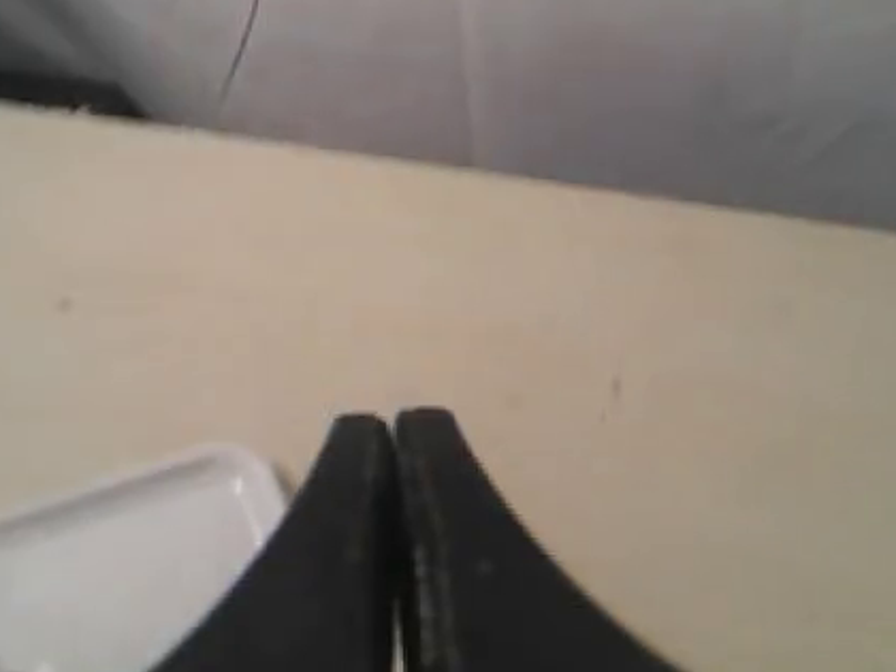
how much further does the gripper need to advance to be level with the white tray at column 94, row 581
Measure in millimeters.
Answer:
310
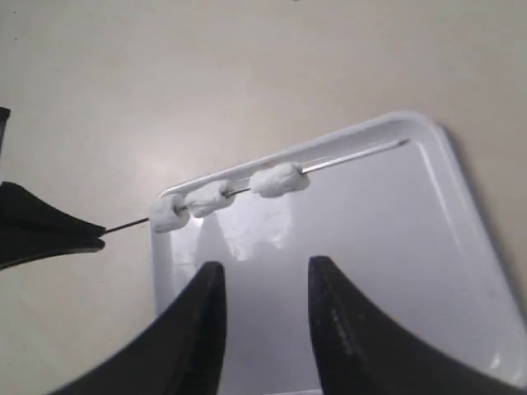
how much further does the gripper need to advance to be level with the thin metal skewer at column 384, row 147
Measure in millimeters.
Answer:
196
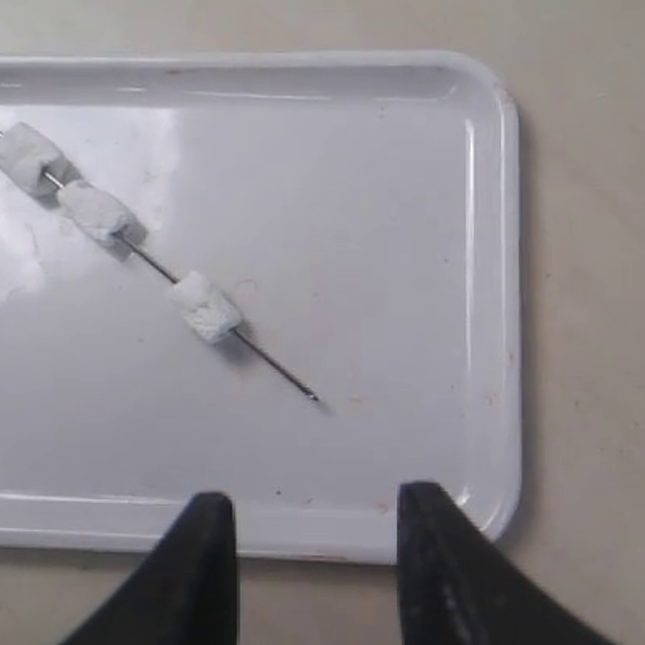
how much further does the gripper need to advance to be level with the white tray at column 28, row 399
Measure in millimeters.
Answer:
181
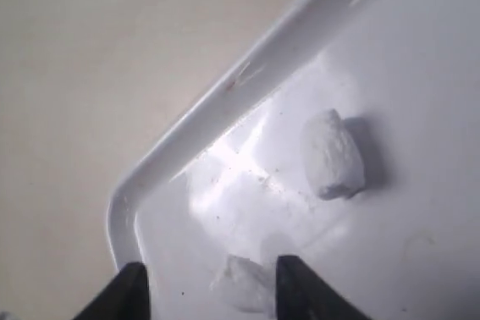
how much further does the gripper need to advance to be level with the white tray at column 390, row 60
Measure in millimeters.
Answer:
41
